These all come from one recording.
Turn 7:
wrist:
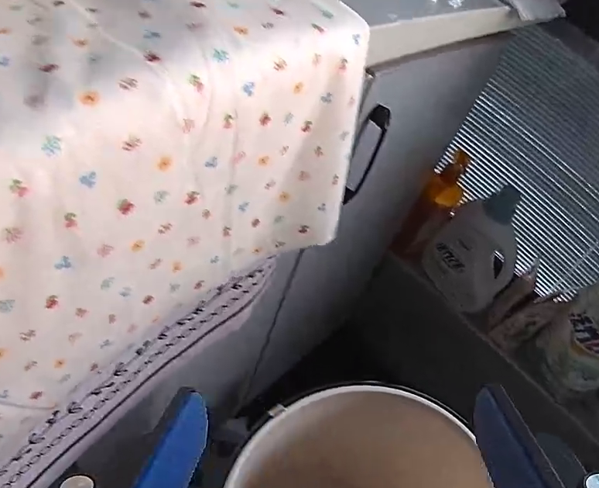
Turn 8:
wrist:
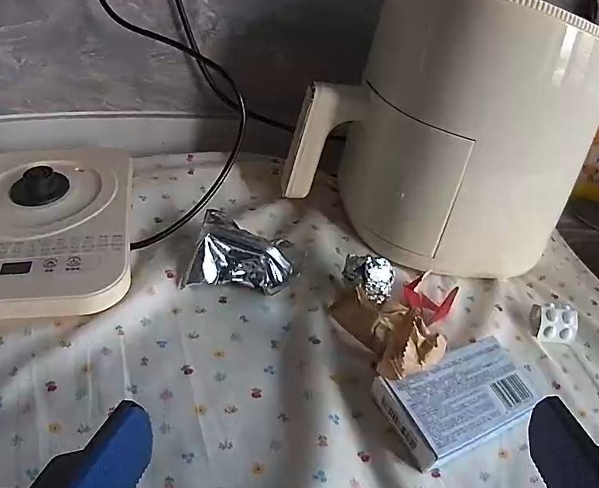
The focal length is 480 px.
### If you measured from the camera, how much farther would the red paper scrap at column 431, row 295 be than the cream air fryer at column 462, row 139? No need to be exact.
5 centimetres.

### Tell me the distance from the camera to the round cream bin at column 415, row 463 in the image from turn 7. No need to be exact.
42 centimetres, roughly.

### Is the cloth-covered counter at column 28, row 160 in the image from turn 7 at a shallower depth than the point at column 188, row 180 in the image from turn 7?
Yes

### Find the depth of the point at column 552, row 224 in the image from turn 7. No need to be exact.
It's about 79 centimetres away.

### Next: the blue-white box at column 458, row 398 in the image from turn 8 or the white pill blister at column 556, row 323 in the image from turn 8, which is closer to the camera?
The nearer one is the blue-white box.

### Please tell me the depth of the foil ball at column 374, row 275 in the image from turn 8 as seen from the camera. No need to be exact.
Somewhere near 34 centimetres.

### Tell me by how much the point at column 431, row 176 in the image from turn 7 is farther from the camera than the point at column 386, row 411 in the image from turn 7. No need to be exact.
The point at column 431, row 176 in the image from turn 7 sits 37 centimetres further back.

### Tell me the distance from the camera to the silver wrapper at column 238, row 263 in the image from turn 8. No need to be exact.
35 centimetres from the camera.

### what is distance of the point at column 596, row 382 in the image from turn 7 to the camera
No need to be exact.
It's roughly 72 centimetres from the lens.

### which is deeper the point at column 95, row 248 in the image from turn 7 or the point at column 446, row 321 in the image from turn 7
The point at column 446, row 321 in the image from turn 7 lies farther out.

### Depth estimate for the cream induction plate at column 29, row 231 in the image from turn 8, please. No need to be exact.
That's 33 centimetres.

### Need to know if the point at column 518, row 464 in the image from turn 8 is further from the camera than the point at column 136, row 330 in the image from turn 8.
No

